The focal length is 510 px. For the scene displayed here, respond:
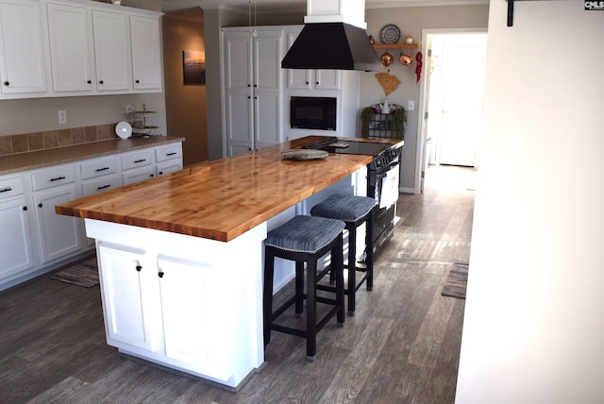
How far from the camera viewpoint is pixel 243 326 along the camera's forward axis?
2633 mm

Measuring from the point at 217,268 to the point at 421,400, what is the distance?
1.19 meters

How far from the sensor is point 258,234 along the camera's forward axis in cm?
263

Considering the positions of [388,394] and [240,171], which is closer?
[388,394]

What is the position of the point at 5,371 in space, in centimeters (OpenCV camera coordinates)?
(-161, 92, 275)

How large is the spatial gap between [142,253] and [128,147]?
242 centimetres

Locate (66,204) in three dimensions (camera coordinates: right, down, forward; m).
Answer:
(-1.21, 0.01, 2.61)

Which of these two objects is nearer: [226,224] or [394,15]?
[226,224]

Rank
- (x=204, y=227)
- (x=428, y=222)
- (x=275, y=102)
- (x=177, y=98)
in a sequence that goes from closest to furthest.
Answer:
(x=204, y=227), (x=428, y=222), (x=275, y=102), (x=177, y=98)

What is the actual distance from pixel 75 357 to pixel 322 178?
1.77 meters

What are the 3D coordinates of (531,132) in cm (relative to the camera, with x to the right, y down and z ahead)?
(77, -23, 171)

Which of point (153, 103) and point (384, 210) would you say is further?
point (153, 103)

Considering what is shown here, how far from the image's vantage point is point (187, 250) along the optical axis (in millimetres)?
2441

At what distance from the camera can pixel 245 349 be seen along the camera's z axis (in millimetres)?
2680

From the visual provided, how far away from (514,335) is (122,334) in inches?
79.1

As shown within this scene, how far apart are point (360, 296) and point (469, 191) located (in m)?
3.93

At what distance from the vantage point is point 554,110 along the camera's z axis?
1.67 metres

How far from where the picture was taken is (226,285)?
2449 millimetres

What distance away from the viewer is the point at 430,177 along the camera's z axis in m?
7.95

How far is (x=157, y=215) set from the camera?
2.40 m

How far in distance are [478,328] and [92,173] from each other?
11.5 feet

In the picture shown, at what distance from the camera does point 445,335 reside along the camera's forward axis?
314 centimetres

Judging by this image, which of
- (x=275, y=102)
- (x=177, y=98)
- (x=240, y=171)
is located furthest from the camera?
(x=177, y=98)
